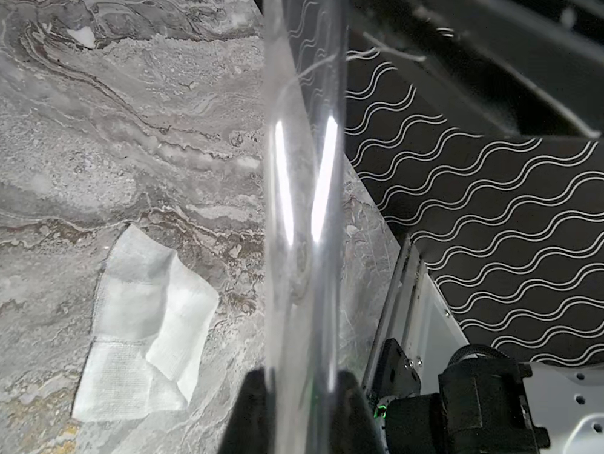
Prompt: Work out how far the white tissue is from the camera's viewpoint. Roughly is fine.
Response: ~28 centimetres

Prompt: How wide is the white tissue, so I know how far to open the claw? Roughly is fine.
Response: ~8 centimetres

